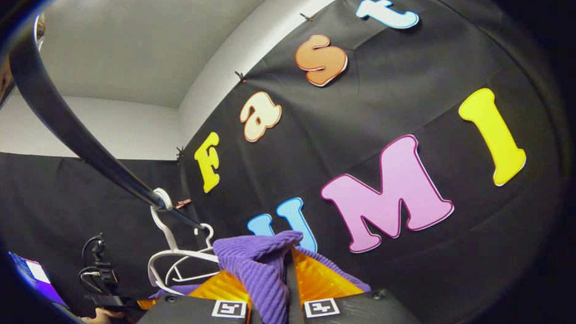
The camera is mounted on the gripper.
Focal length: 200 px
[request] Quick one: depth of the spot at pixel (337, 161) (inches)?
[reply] 22.6 inches
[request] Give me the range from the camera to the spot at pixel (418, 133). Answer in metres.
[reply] 0.429 metres
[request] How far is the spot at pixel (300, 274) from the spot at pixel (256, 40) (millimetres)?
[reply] 1709 millimetres
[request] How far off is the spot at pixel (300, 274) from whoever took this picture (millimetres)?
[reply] 98 millimetres
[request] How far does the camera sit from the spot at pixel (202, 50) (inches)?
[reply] 62.1 inches
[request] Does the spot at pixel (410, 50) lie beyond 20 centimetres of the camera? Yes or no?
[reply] yes
